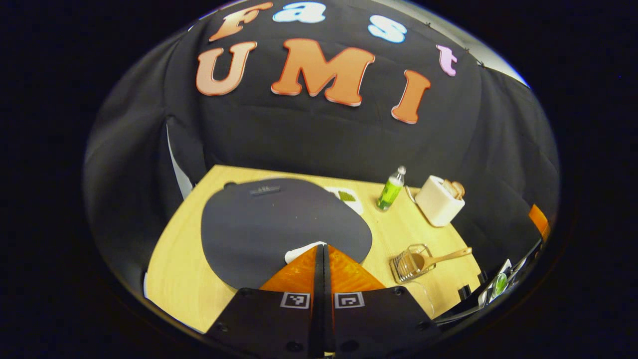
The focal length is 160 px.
The rice cooker at pixel column 279, row 224 lies at roughly 18.3 centimeters from the camera.
The point at column 371, row 128 lies at a distance from the rice cooker at pixel column 279, row 224 of about 58.7 centimeters.
The distance from the point at column 282, row 83 to the point at column 258, row 128 is 24.0 centimeters.
The point at column 228, row 106 has a depth from the camera of 52.8 centimeters.
The point at column 338, row 115 lies at roughly 56.7 centimeters from the camera.
The distance between the camera and the point at column 282, row 83 comes out to 47.1 centimeters.
When the point at column 371, row 215 and the point at column 371, row 128 are compared by distance to the camera, the closer is the point at column 371, row 215.
From the viewpoint of this photo, the point at column 361, row 120 is 58.2 centimeters away.
